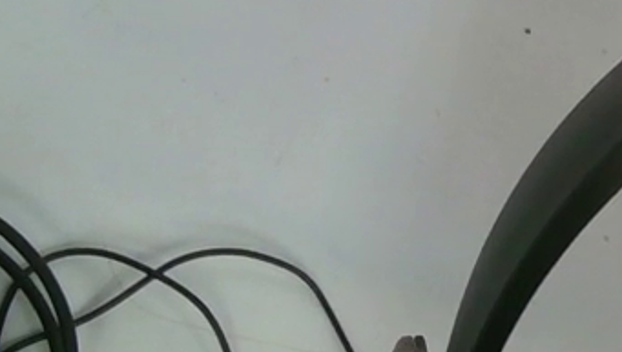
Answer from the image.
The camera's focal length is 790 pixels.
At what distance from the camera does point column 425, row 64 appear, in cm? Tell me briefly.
53.3cm.
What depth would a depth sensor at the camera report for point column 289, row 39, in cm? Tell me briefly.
Close to 51.0cm.
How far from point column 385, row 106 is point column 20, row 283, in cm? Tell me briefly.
Around 23.5cm.
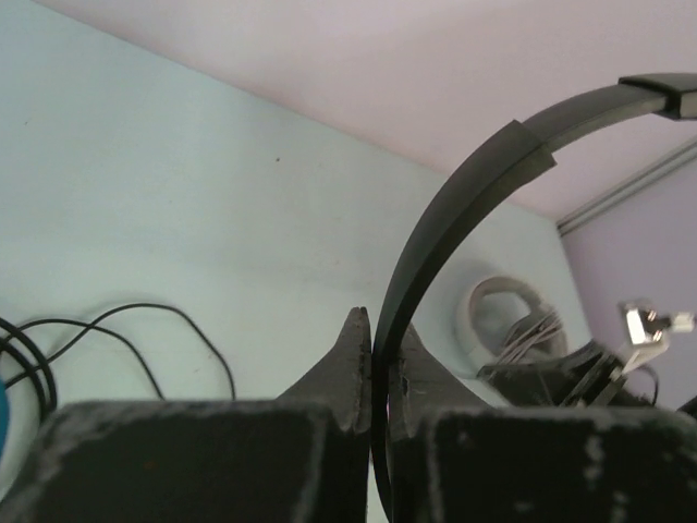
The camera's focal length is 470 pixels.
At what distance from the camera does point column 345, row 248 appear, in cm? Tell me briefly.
65.1cm.
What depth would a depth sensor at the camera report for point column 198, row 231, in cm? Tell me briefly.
Close to 54.4cm.
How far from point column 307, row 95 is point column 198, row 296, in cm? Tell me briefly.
Around 35.8cm.
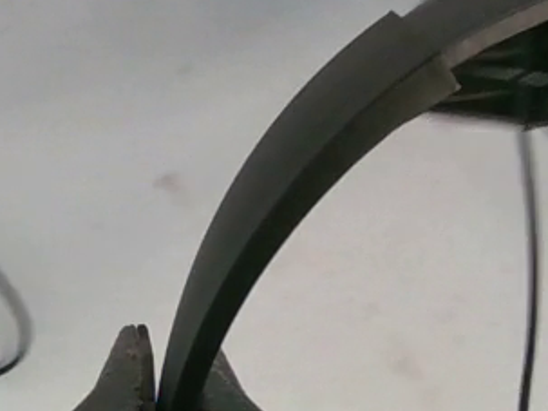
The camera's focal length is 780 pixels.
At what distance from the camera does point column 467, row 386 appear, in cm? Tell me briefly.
46.6cm.
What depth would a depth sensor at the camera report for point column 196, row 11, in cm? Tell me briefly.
Close to 47.4cm.
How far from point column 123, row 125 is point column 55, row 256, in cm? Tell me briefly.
Around 8.5cm.
